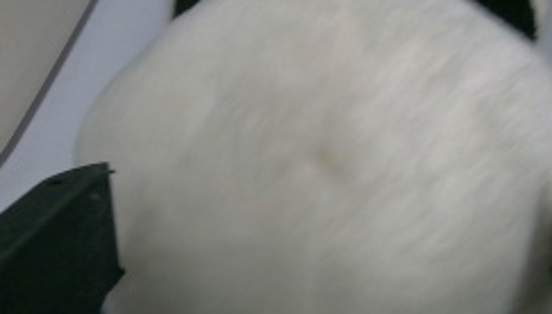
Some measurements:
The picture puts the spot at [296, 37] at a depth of 4.4 inches.
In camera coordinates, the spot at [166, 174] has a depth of 4.1 inches.
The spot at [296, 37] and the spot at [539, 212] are 2.5 inches apart.
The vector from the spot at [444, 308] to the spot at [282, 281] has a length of 1.2 inches.
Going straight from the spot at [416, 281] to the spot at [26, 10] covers 7.9 inches.
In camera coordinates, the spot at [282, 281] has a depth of 3.7 inches.
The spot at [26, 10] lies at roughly 8.4 inches from the camera.
